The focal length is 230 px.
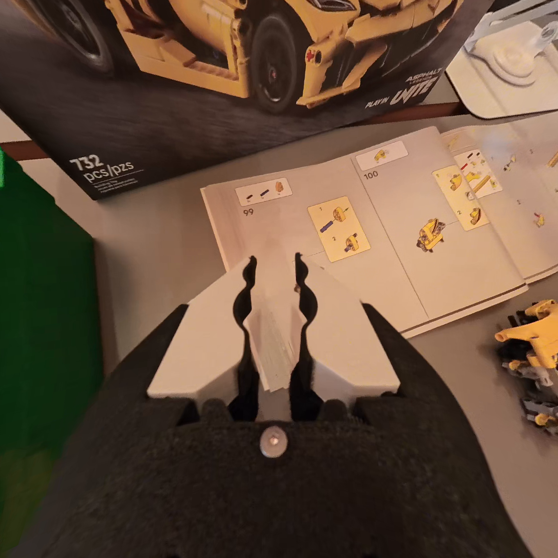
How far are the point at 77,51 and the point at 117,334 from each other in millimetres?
173

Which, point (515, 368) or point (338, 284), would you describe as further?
point (515, 368)

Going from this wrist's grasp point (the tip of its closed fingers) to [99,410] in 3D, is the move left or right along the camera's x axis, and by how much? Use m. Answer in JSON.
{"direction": "left", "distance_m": 0.045}

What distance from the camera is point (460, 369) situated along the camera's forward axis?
220 mm

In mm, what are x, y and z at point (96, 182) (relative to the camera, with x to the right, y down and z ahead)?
(-145, -77, 186)

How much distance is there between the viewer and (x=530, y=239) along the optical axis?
0.260 m

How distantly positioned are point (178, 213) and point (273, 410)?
0.189 m

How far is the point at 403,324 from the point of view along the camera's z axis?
214 millimetres

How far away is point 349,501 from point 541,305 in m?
0.308

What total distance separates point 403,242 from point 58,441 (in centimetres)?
28.3

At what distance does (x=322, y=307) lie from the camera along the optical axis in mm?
93

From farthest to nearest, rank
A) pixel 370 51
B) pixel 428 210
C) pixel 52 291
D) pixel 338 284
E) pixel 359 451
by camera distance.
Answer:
1. pixel 428 210
2. pixel 370 51
3. pixel 52 291
4. pixel 338 284
5. pixel 359 451

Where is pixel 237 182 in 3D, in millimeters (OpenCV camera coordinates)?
(-41, -94, 229)

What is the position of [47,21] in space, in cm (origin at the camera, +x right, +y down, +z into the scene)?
(-10.4, -11.6, 10.5)

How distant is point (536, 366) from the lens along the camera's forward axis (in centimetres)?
19.1

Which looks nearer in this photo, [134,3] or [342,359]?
[342,359]

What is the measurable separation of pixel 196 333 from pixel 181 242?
150 millimetres

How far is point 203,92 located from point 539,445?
1.335ft

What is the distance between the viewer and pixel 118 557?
36 mm

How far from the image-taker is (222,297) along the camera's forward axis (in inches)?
3.83

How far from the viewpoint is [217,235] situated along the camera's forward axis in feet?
0.705

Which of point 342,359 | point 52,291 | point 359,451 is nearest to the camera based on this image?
point 359,451

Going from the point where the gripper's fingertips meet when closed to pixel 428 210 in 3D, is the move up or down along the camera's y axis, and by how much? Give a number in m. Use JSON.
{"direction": "up", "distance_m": 0.056}

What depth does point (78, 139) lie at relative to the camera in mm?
152

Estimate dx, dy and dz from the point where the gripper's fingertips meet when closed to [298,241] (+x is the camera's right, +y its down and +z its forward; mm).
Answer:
(19, -22, 70)

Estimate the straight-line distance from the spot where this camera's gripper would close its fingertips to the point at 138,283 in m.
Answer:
0.126

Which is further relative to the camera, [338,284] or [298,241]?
[298,241]
